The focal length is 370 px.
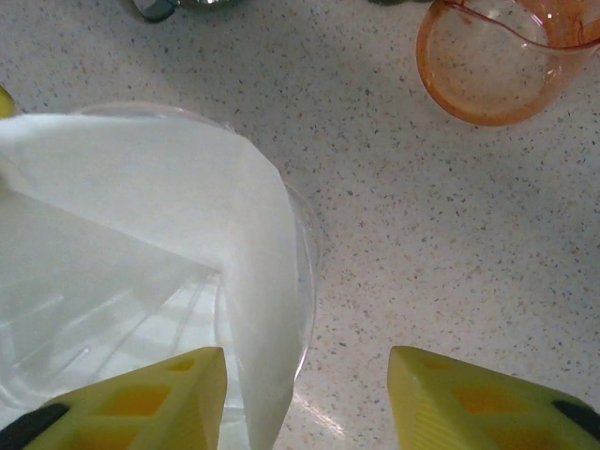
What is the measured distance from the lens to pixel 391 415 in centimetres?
26.6

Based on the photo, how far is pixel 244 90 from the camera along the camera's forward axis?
0.273m

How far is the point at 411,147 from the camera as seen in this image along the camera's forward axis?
26.5cm

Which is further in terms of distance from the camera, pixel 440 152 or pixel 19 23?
pixel 19 23

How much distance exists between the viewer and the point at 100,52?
0.923ft

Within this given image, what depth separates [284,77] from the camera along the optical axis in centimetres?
27.1

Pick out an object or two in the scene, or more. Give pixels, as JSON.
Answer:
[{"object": "dripper", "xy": [95, 328]}]

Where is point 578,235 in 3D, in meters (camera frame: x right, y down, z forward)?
(0.196, 0.005, 0.257)

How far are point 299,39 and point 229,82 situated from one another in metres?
0.061

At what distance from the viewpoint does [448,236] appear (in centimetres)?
26.3

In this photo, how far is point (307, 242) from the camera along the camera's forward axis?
27.0 cm

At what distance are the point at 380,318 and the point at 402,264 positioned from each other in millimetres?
42

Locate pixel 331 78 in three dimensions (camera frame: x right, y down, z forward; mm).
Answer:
(22, -111, 269)

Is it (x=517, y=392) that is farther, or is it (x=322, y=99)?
(x=322, y=99)

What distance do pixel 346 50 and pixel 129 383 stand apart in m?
0.263

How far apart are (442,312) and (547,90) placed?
0.175m

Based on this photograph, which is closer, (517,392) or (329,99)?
(517,392)

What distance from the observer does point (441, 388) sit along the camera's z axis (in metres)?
0.068
